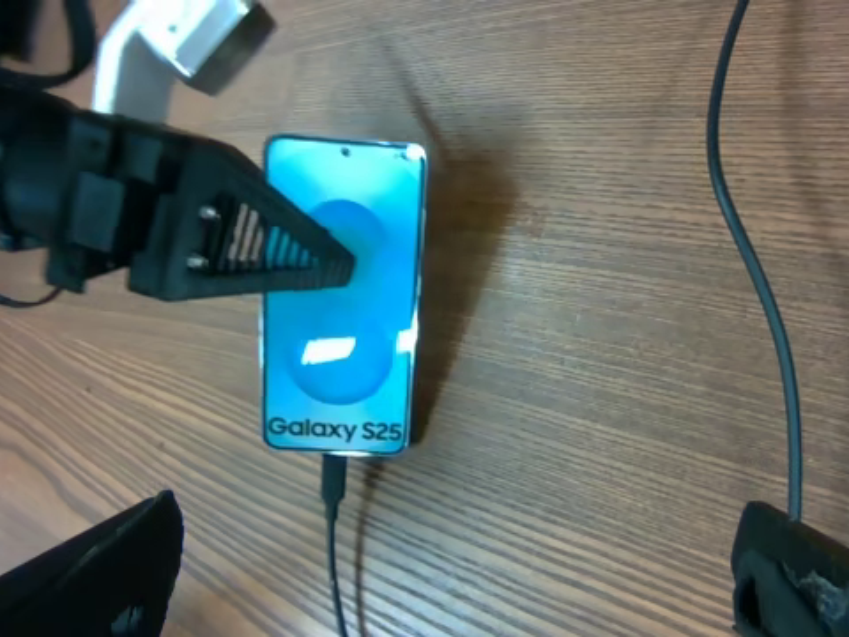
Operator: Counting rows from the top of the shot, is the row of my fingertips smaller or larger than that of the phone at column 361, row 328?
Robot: Larger.
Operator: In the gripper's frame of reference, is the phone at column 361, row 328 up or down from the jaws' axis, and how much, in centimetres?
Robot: Down 4 cm.
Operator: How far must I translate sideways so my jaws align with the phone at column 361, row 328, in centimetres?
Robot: Left 4 cm.
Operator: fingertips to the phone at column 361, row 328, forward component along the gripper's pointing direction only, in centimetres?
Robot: Approximately 16 cm.
